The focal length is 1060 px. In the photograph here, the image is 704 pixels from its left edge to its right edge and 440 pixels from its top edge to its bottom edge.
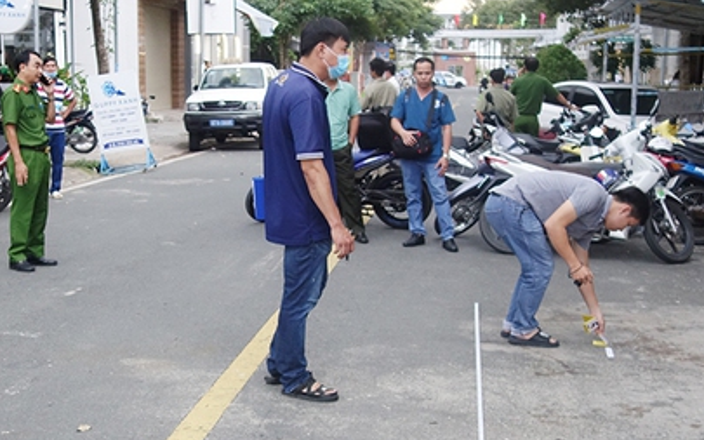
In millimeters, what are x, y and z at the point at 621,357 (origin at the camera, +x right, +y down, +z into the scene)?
(1581, 807, 6317)

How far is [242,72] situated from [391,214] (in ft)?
39.4

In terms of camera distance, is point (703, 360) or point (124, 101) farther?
point (124, 101)

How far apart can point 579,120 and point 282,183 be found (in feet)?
31.0

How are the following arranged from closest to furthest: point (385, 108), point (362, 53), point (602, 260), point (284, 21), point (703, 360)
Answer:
point (703, 360) → point (602, 260) → point (385, 108) → point (284, 21) → point (362, 53)

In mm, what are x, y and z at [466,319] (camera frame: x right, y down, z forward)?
(766, 664, 7152)

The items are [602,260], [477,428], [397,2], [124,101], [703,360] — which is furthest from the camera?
[397,2]

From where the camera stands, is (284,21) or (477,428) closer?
(477,428)

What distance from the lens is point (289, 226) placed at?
17.0 feet

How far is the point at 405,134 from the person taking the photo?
956 centimetres

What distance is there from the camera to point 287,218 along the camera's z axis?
5.19 m

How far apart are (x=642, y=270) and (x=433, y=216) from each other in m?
3.28

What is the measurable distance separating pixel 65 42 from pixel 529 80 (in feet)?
42.9

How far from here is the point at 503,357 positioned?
622 cm

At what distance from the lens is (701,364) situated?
245 inches

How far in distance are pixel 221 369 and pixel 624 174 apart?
5227 mm

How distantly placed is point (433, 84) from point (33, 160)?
144 inches

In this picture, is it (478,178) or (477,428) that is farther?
(478,178)

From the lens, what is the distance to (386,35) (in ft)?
201

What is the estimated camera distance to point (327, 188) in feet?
16.6

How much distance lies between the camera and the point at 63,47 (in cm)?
2568

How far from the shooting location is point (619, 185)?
952 centimetres

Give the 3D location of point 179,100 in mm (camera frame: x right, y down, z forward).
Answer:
(-6187, -4312, 37965)
